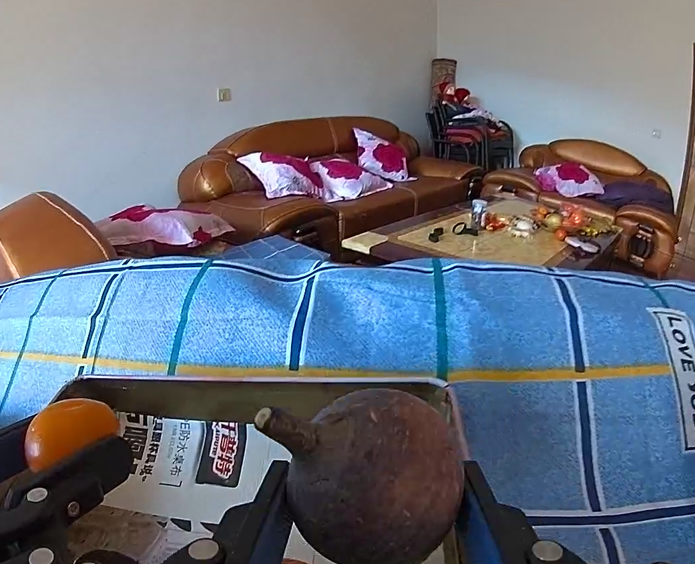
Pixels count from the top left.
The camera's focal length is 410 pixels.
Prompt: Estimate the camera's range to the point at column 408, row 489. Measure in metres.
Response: Around 0.08 m

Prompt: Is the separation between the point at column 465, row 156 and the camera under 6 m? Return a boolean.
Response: True

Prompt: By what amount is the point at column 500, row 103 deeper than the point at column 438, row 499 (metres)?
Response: Around 3.66 m

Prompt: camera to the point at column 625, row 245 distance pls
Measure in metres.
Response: Around 2.44 m

